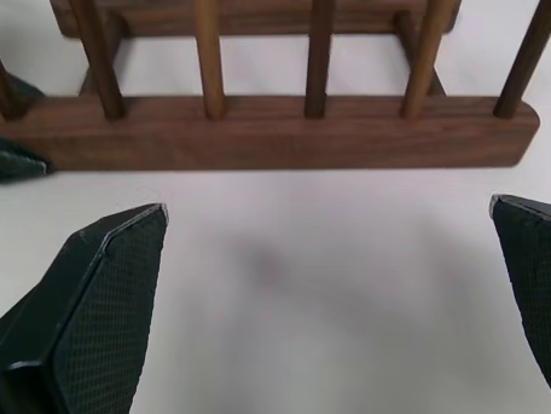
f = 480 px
Depth of the spot at pixel (446,173) from the viewer? Roughly is fine.
Approximately 7 inches.

Give the 3D distance separating the spot at pixel (253,285) and the spot at pixel (156,68). Roughly is fine.
Approximately 5 inches.

What is the depth value of the spot at pixel (244,224)? Roughly is fine.
Approximately 7 inches.

Could you estimate how far the spot at pixel (198,177) is from the camera? Roughly is fine.
Approximately 7 inches.

